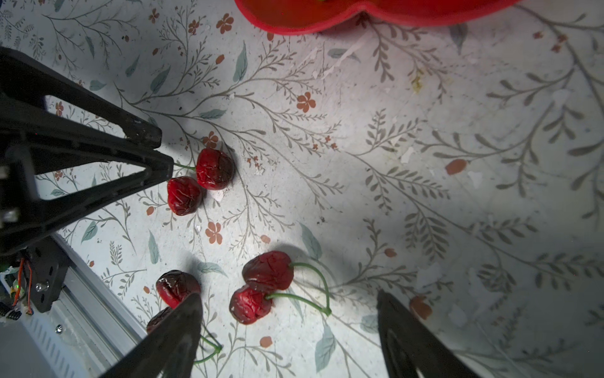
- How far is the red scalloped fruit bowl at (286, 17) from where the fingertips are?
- 14.0cm
